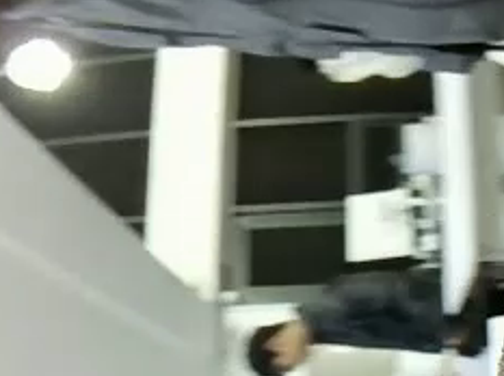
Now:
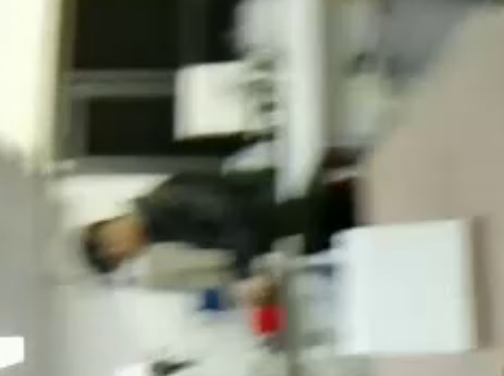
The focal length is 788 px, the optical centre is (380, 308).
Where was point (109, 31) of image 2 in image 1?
[272, 165]
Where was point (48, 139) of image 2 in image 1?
[216, 270]
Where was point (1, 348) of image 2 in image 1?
out of view
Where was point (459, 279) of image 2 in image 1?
out of view
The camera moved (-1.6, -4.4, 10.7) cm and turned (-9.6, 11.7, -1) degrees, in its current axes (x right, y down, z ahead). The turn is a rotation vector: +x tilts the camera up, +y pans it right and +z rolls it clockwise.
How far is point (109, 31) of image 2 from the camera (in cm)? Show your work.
In image 1: (272, 165)
Lens distortion: too large to triangulate
Estimated depth ~ 542.3 cm
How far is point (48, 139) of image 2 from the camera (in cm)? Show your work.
In image 1: (216, 270)
Lens distortion: too large to triangulate
Estimated depth ~ 513.4 cm
